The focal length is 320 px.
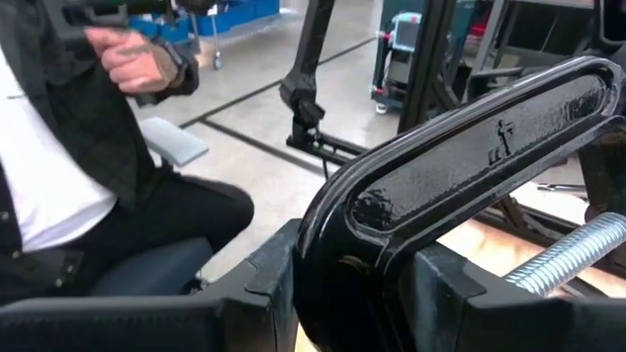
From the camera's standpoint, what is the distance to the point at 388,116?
109.61 inches

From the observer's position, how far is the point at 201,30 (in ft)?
11.78

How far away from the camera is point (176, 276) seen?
854 millimetres

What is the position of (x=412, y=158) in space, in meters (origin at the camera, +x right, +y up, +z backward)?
(0.027, 0.005, -0.087)

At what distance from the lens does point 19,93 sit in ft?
1.95

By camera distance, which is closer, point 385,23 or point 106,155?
point 106,155

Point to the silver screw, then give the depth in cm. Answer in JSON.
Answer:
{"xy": [571, 257], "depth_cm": 10.3}

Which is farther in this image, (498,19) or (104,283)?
(498,19)

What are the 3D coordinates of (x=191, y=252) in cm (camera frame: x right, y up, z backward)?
(-34.2, -21.6, -89.9)

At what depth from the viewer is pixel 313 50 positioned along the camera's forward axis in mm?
667

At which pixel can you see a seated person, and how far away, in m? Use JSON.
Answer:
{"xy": [87, 167], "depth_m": 0.691}

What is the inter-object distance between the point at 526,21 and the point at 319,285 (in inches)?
158.19

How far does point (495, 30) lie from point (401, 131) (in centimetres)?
199.3

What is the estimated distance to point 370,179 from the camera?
83mm

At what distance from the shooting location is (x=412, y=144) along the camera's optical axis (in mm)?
87

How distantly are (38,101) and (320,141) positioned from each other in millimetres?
569

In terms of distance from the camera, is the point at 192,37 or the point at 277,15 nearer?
the point at 192,37

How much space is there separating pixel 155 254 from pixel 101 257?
0.12 m

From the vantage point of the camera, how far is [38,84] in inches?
23.79
